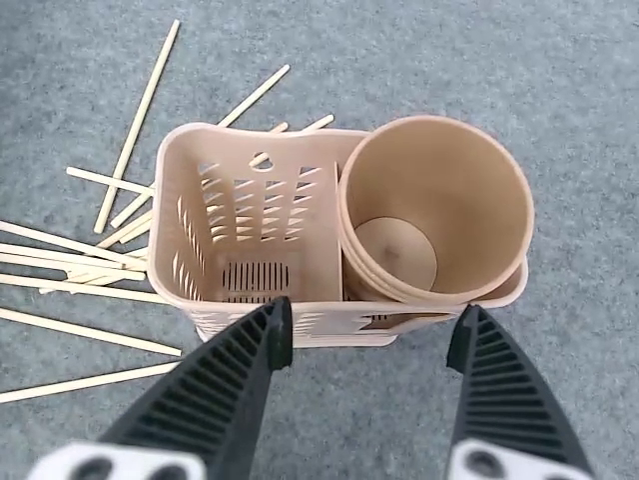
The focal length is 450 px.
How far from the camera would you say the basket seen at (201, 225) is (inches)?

The camera is 9.7 in from the basket seen at (201, 225).

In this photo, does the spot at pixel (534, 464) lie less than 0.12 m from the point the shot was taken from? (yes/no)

Yes.

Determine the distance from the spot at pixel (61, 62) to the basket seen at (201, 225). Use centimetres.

That's roughly 21.1 cm.

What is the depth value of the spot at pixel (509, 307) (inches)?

That's 13.7 in.

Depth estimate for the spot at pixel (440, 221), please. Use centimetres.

The camera is 22.6 cm from the spot at pixel (440, 221).

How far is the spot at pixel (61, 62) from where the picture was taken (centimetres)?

That's 34.5 cm.

